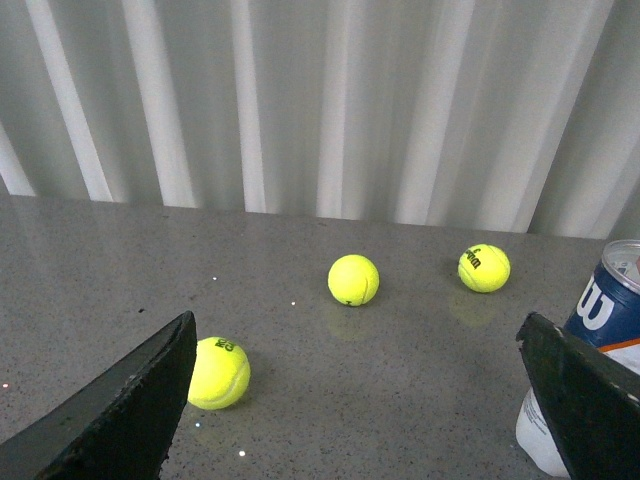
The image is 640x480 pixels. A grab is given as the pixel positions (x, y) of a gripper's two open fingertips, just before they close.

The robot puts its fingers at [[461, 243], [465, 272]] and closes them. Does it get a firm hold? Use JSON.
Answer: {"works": false, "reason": "slips"}

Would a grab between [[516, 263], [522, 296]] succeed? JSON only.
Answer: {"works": false, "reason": "misses"}

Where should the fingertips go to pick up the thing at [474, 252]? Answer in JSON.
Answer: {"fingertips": [[453, 267], [512, 273]]}

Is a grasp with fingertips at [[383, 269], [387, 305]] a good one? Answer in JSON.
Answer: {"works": false, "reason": "misses"}

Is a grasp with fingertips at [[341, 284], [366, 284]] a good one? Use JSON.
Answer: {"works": false, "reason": "too_narrow"}

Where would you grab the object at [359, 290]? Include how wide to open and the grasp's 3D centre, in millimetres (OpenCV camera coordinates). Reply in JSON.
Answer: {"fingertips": [[323, 285], [382, 278]], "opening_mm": 83, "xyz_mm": [45, 48, 527]}

